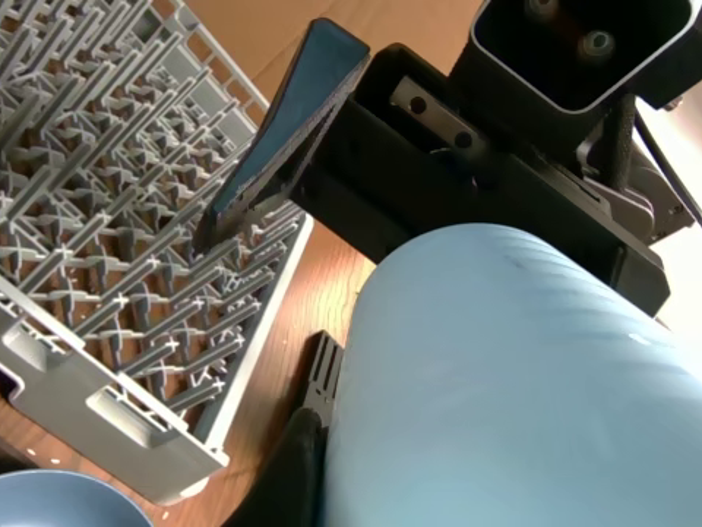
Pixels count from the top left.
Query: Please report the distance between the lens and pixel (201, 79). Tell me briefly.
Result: Seen from the camera, pixel (201, 79) lies at a depth of 64.0 cm.
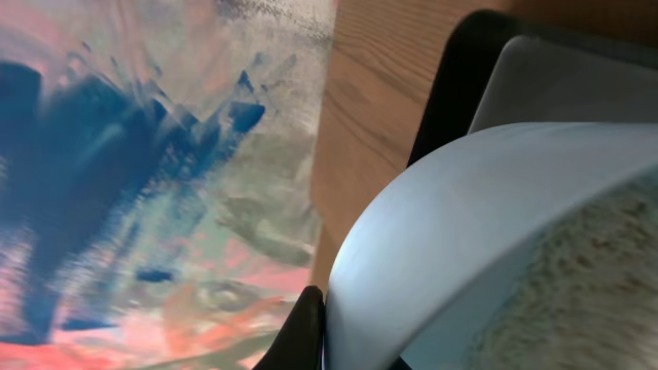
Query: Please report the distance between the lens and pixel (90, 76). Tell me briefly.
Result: Seen from the camera, pixel (90, 76) lies at a depth of 40.2 cm.
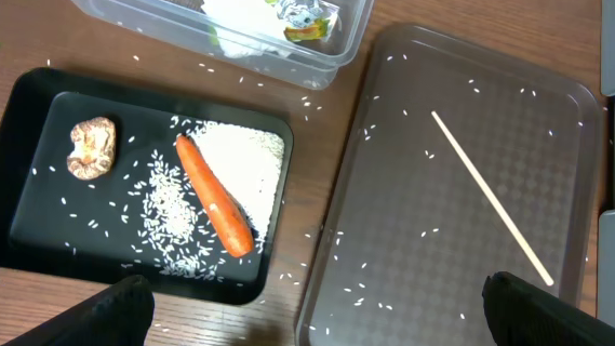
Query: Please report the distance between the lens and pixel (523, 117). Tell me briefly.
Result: Seen from the camera, pixel (523, 117) lies at a depth of 42.0 cm.
